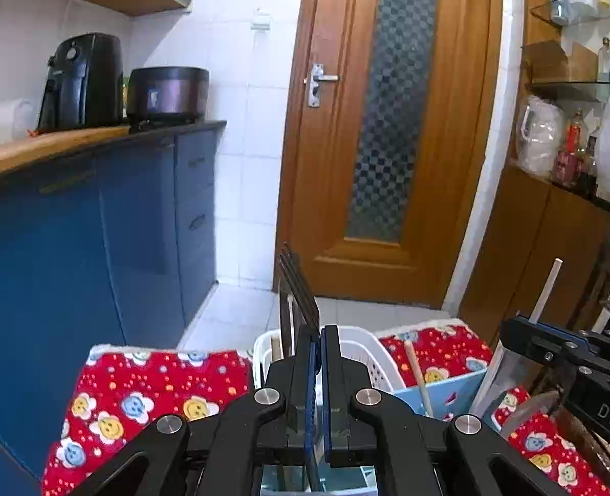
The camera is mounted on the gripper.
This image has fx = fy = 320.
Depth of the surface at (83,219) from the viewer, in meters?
0.524
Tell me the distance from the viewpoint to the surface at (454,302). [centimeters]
146.0
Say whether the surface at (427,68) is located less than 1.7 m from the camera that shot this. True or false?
true
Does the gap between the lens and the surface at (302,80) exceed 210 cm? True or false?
false
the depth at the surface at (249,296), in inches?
59.0
